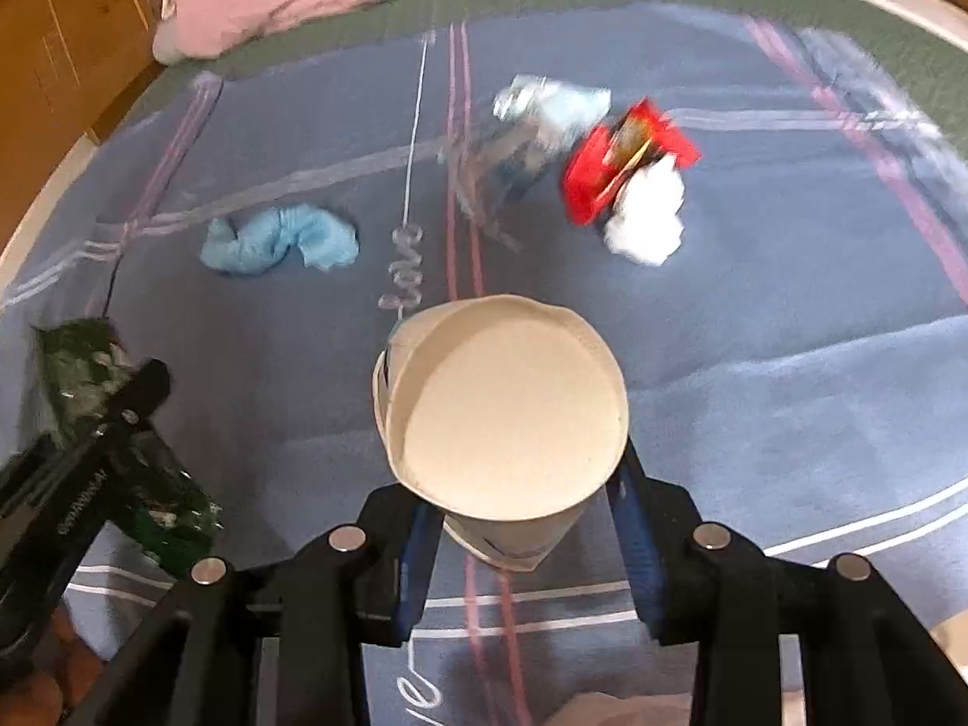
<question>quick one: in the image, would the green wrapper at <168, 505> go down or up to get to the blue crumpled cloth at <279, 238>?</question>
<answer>up</answer>
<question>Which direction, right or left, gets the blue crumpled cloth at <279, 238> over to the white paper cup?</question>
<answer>right</answer>
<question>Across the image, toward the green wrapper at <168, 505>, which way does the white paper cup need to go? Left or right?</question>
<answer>left</answer>
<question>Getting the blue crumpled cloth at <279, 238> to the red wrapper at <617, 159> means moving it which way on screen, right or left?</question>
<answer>right</answer>
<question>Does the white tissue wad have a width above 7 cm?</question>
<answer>No.</answer>
